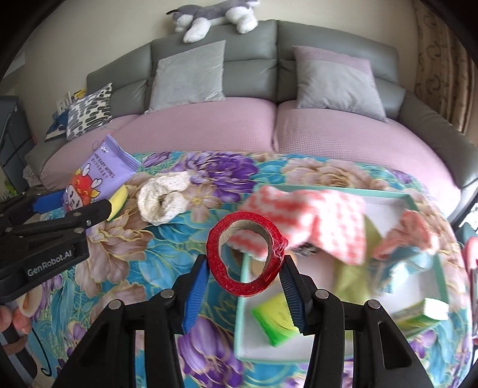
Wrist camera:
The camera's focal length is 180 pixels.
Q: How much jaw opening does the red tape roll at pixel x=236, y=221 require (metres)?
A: 0.052 m
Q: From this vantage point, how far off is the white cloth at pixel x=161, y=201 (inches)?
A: 11.5 in
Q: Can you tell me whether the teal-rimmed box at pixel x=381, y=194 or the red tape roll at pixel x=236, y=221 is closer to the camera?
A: the red tape roll
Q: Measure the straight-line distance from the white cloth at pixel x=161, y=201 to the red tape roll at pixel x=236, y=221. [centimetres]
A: 21.2 cm
